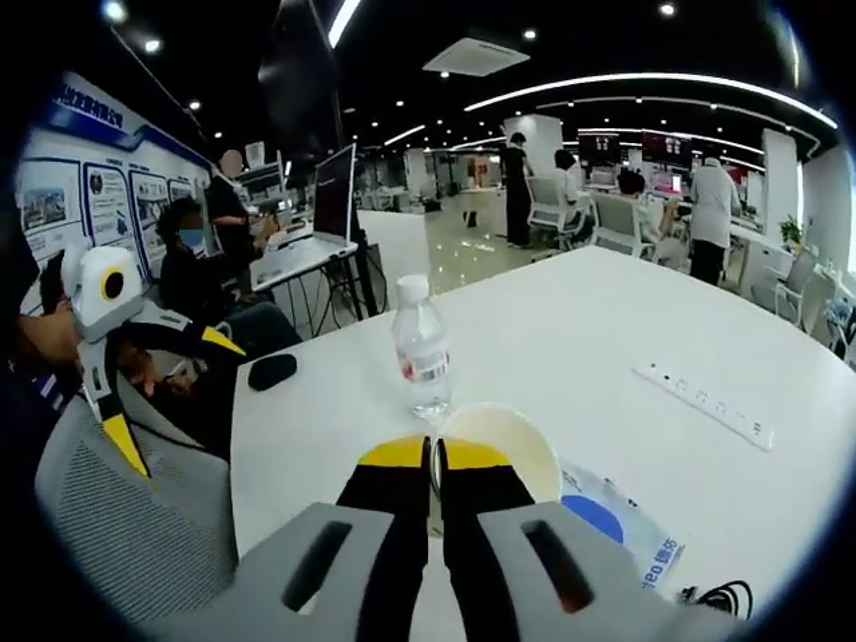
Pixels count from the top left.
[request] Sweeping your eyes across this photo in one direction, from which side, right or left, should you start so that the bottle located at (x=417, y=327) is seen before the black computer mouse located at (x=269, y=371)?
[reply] Right.
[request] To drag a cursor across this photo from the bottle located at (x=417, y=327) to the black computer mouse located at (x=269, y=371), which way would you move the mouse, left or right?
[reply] Left.
